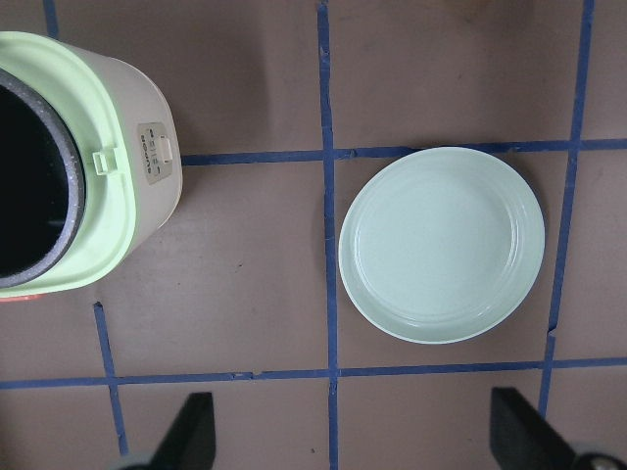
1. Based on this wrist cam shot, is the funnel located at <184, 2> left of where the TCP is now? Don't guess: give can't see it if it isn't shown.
can't see it
